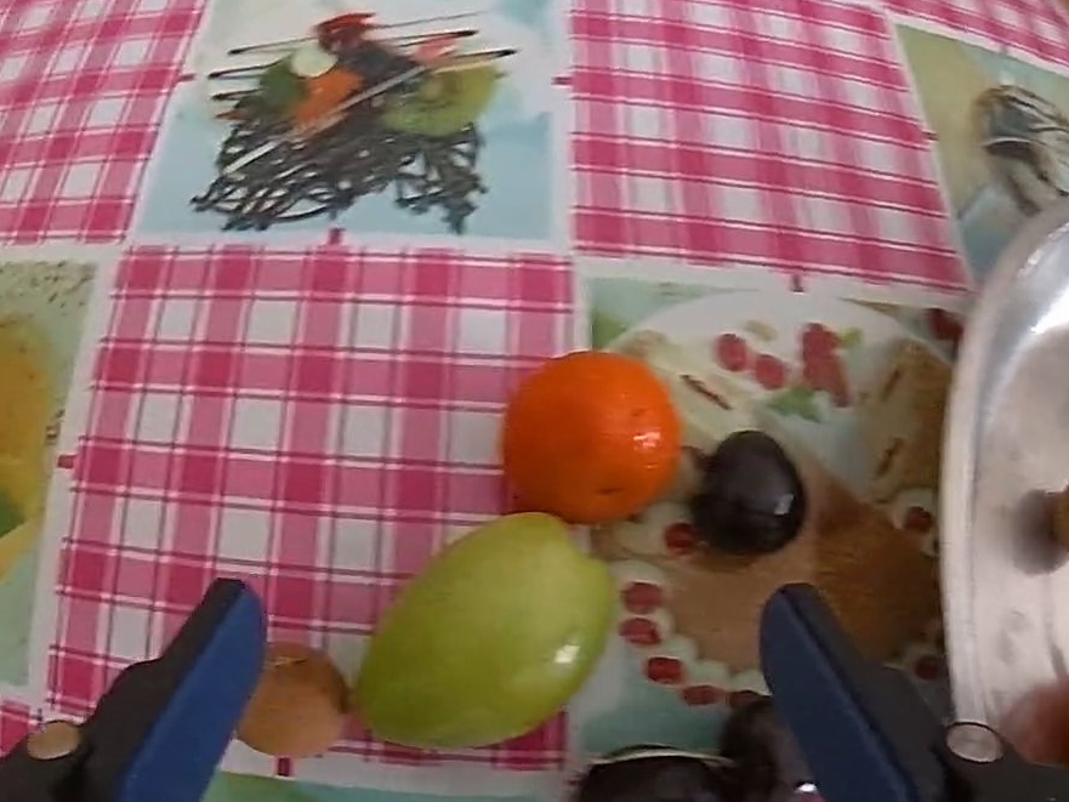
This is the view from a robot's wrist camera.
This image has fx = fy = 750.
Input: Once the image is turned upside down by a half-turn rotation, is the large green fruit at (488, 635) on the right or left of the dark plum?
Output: right
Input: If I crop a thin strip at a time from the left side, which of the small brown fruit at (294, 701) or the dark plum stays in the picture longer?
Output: the dark plum
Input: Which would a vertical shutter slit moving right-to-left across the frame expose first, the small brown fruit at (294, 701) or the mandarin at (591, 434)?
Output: the mandarin
